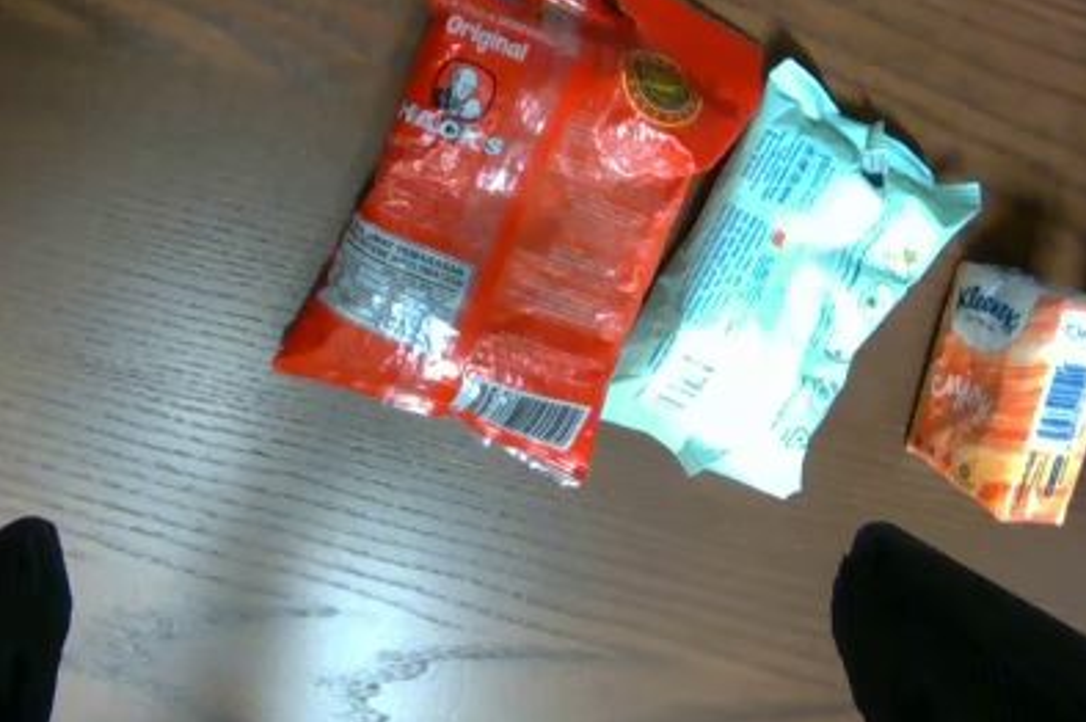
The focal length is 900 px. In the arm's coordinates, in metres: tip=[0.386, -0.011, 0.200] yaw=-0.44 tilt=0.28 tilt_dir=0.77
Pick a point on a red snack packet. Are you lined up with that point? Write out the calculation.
Red snack packet: pixel (582, 92)
Spot straight below the gripper: (379, 252)
Offset right in the image: about 0.058 m
Offset up in the image: about 0.048 m
Image right, in the arm's axes = (cos(yaw), sin(yaw)) = (cos(-0.44), sin(-0.44)) = (0.905, -0.426)
Image up, in the arm's axes = (-sin(yaw), cos(yaw)) = (0.426, 0.905)
Move = offset right * image right + offset up * image up = 0.058 * (0.905, -0.426) + 0.048 * (0.426, 0.905) = (0.073, 0.019) m
Goal = tip + move = (0.386, -0.011) + (0.073, 0.019) = (0.459, 0.008) m
Distance to move = sqrt(0.073^2 + 0.019^2) = 0.075 m
Lined up (within 0.02 m)? 0.075 >= 0.02, so no
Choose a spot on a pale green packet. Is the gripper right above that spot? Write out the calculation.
Pale green packet: pixel (820, 235)
Spot straight below the gripper: (379, 252)
Offset right in the image: about 0.140 m
Offset up in the image: about 0.004 m
Image right, in the arm's axes = (cos(yaw), sin(yaw)) = (cos(-0.44), sin(-0.44)) = (0.905, -0.426)
Image up, in the arm's axes = (-sin(yaw), cos(yaw)) = (0.426, 0.905)
Move = offset right * image right + offset up * image up = 0.140 * (0.905, -0.426) + 0.004 * (0.426, 0.905) = (0.128, -0.056) m
Goal = tip + move = (0.386, -0.011) + (0.128, -0.056) = (0.514, -0.067) m
Distance to move = sqrt(0.128^2 + (-0.056)^2) = 0.140 m
Lined up (within 0.02 m)? 0.140 >= 0.02, so no
